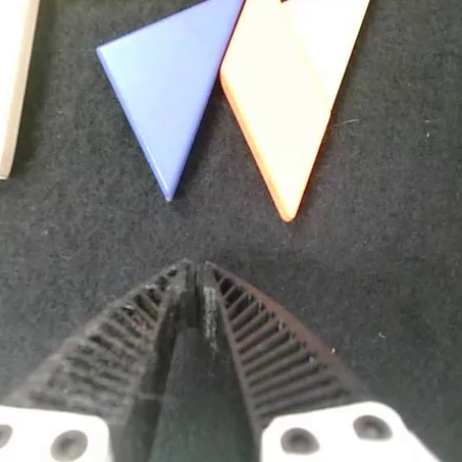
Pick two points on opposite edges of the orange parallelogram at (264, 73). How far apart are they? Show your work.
Physical size ≈ 3.4 cm
Edge pixels: (224, 60), (335, 98)
Size in the image = √((335 - 224)² + (98 - 60)²) = 117 px
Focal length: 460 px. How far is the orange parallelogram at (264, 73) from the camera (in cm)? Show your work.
Depth = focal length · physical size / size in the image = 460 · 3.4 / 117 = 13.4 cm
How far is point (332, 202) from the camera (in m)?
0.14
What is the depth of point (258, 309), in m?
0.11
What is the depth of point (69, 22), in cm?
13.7
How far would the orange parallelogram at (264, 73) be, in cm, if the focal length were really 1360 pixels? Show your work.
Depth = focal length · physical size / size in the image = 1360 · 3.4 / 117 = 39.5 cm
